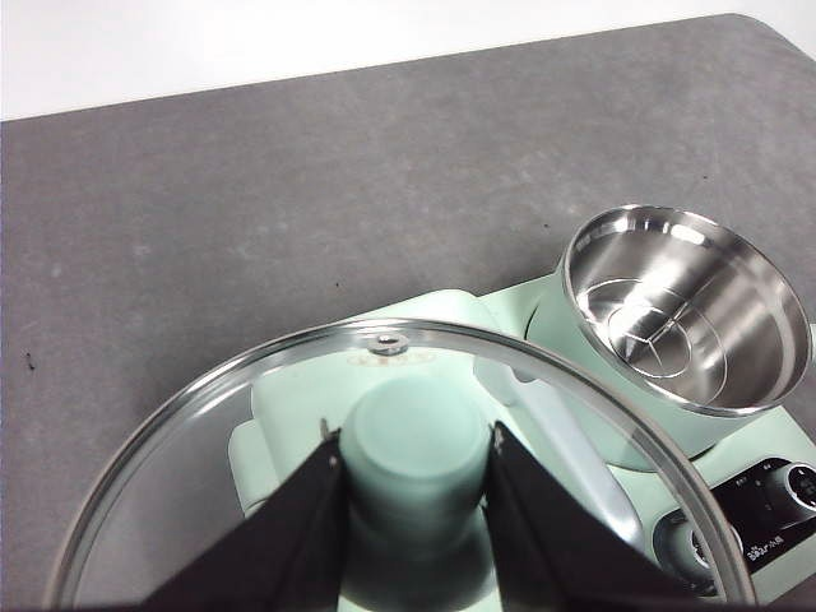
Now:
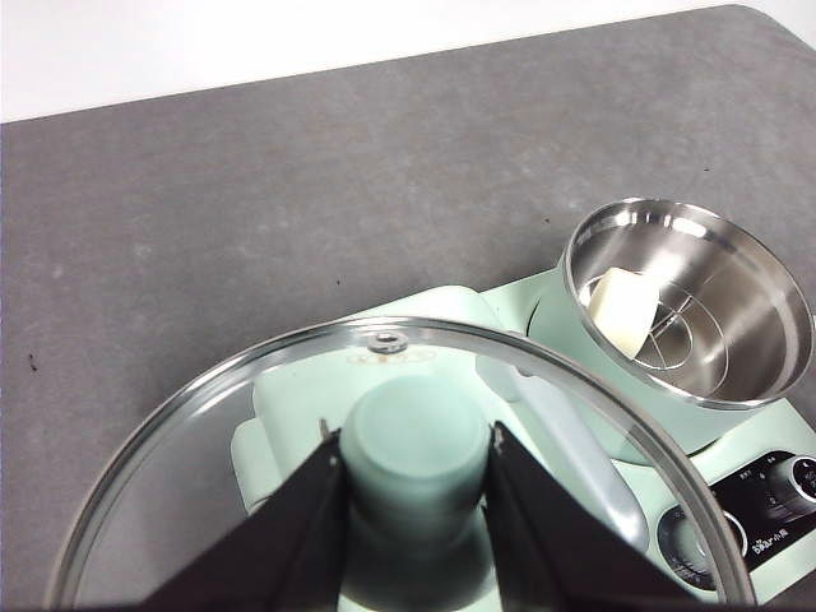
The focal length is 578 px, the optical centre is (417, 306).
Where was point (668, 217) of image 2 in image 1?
[667, 224]
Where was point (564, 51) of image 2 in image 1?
[564, 57]
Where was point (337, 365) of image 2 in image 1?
[339, 368]
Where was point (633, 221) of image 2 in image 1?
[631, 227]
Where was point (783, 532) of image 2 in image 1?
[778, 539]
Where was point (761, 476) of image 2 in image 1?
[757, 483]
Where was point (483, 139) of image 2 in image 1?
[483, 144]
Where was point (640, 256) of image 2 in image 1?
[639, 263]
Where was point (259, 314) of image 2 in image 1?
[258, 315]
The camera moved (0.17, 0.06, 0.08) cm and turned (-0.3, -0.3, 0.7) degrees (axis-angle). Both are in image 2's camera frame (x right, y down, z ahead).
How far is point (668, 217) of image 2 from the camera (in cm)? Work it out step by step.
Same point in image 1: (667, 224)
Lens distortion: small
With the camera's turn undone = (667, 224) rotated by (0.3, 0.3, -0.7) degrees = (670, 218)
Disparity in x = 670 - 668 = 2 px, too small to triangulate
Depth: about 39.6 cm
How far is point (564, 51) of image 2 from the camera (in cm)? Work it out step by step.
Same point in image 1: (564, 57)
Lens distortion: small
With the camera's turn undone = (564, 57) rotated by (0.3, 0.3, -0.7) degrees = (564, 51)
Disparity in x = 564 - 564 = 0 px, too small to triangulate
Depth: about 75.3 cm
